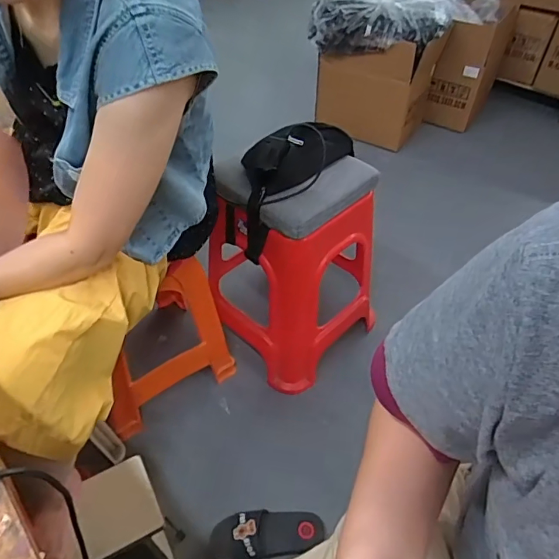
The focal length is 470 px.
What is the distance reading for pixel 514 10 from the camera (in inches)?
82.64

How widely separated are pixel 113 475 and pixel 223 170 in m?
0.639

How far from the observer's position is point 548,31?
2124 mm

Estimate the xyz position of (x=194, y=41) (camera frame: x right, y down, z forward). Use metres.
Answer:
(-0.090, -0.251, 0.495)

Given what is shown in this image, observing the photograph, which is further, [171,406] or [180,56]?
[171,406]

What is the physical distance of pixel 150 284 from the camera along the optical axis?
2.358 feet

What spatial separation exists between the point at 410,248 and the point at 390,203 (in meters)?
0.208

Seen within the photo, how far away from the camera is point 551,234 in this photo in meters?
0.215

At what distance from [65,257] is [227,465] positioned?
71.0 cm

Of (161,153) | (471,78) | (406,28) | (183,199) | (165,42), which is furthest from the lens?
(471,78)

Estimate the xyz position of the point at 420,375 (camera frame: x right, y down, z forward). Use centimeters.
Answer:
(9.1, 6.2, 30.3)

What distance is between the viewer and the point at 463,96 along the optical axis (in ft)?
6.896

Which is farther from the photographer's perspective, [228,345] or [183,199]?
[228,345]

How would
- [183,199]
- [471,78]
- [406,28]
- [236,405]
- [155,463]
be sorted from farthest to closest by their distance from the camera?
1. [471,78]
2. [406,28]
3. [236,405]
4. [155,463]
5. [183,199]

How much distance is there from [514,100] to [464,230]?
964 mm

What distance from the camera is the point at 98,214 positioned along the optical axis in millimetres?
577

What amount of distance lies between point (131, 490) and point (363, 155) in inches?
64.22

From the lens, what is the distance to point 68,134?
54.5cm

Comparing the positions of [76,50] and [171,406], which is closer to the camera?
[76,50]

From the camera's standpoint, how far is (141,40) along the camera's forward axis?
0.450 metres

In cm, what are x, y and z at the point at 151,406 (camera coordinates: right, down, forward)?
(-31.5, 31.1, 115.1)

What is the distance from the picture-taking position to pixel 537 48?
7.135ft

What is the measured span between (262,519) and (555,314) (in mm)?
914
